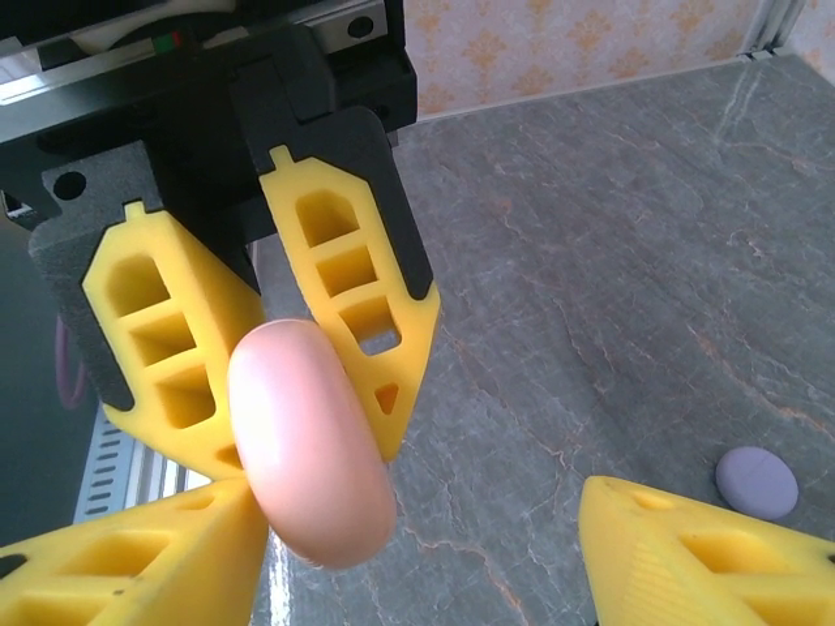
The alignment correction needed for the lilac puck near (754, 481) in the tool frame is 22.8 cm right and 18.7 cm down.
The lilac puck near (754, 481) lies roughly 35.3 cm from the fingertips.
